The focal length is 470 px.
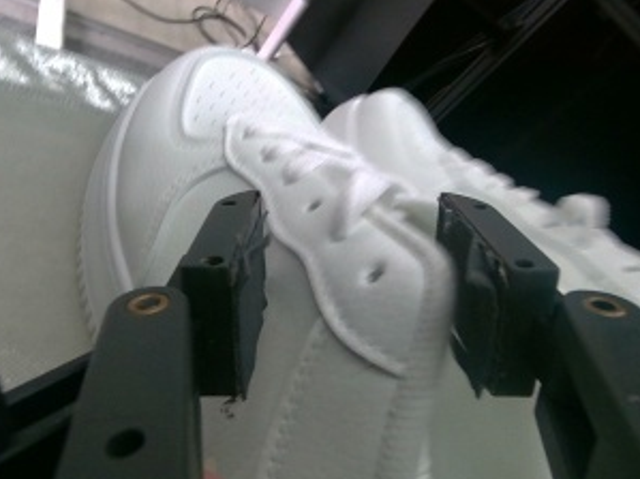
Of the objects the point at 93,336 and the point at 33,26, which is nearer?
the point at 93,336

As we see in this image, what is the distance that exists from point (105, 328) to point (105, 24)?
5.746 ft

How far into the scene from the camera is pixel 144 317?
7.1cm

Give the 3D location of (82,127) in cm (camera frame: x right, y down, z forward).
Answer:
(-9.8, -4.6, 19.0)

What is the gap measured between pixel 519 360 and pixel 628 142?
0.949 metres

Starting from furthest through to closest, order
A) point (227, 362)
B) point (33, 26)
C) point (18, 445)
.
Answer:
point (33, 26), point (227, 362), point (18, 445)

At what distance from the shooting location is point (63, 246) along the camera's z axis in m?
0.160

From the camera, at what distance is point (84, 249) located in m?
0.159

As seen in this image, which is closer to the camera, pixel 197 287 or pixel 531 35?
pixel 197 287

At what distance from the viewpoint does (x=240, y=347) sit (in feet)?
0.275

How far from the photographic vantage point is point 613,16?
0.793 m

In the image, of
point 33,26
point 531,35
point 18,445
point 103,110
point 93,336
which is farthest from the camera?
point 33,26

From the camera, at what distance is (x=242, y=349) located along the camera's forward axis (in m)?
0.085

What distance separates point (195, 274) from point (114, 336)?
1.7cm

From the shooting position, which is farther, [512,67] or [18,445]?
[512,67]

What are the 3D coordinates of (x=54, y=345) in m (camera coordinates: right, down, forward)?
(-0.081, 0.032, 0.142)

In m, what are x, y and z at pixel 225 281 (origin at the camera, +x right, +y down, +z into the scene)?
(-0.016, 0.007, 0.080)

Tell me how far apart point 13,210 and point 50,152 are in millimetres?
30

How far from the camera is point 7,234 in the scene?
151mm

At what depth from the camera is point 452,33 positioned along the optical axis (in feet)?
4.123

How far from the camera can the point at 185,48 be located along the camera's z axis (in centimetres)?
171.4

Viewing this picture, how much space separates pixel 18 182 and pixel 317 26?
1792 millimetres

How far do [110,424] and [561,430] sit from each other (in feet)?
0.215
